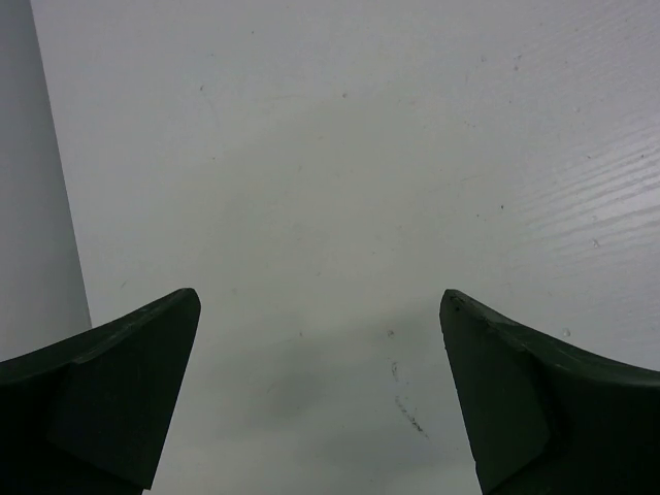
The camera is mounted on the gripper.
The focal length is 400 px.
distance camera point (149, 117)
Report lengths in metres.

0.333 m

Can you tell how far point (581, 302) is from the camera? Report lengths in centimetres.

19.5 cm

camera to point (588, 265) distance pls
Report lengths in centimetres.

19.5 cm

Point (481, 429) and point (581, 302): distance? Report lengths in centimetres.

12.1 cm

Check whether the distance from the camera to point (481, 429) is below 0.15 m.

yes

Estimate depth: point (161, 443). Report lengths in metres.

0.119 m

